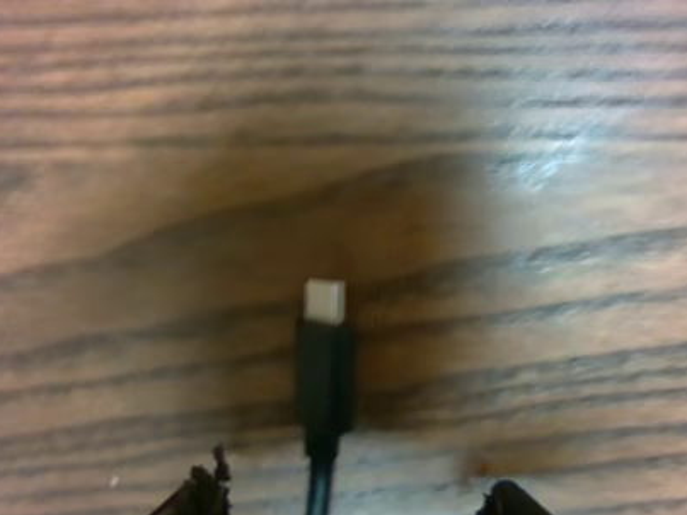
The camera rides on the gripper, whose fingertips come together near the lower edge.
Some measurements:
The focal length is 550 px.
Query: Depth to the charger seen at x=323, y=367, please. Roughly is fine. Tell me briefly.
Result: 0.10 m, roughly.
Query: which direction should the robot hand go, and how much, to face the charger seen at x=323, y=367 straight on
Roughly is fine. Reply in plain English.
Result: 0.01 m left and 0.02 m up in the gripper's own frame.
